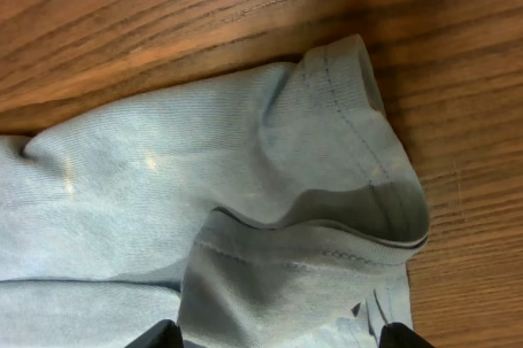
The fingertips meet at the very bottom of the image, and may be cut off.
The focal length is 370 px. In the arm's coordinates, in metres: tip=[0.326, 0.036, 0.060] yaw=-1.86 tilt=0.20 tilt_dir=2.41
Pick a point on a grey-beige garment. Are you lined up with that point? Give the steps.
Grey-beige garment: at (209, 207)
Where the gripper would land: (291, 220)
Error right in the image ≈ -0.034 m
Error up in the image ≈ -0.005 m (measured in the arm's xy plane; from this camera angle, the point appears above the landing spot)
Image right, in the arm's axes = (cos(yaw), sin(yaw)) = (cos(-1.86), sin(-1.86)) = (-0.285, -0.958)
Image up, in the arm's axes = (-sin(yaw), cos(yaw)) = (0.958, -0.285)
Move = error right · image right + error up · image up = -0.034 · (-0.285, -0.958) + (-0.005) · (0.958, -0.285) = (0.005, 0.034) m
Goal = tip + move = (0.326, 0.036) + (0.005, 0.034) = (0.331, 0.070) m
Distance to move = √(0.005² + 0.034²) = 0.034 m
Lined up (within 0.02 m)? 0.034 ≥ 0.02, so no
